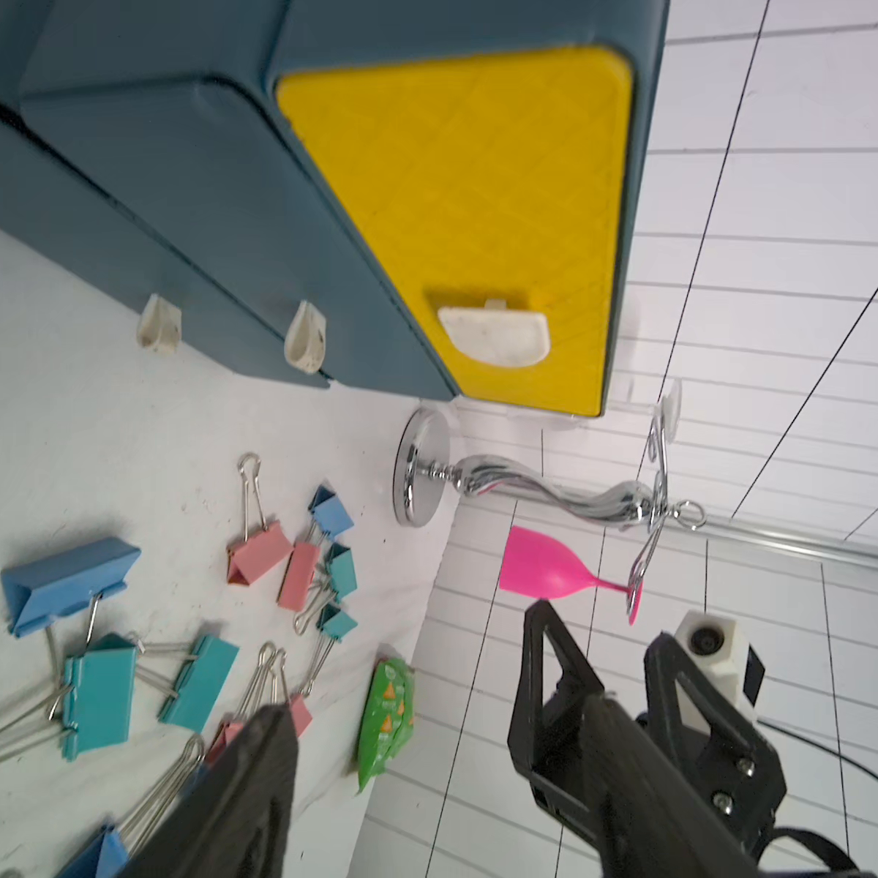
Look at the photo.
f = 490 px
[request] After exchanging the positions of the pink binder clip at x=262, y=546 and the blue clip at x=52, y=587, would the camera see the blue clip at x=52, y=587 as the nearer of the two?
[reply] no
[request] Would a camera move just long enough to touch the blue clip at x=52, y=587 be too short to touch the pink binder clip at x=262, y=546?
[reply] yes
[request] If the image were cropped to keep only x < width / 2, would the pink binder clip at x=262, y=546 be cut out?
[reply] no
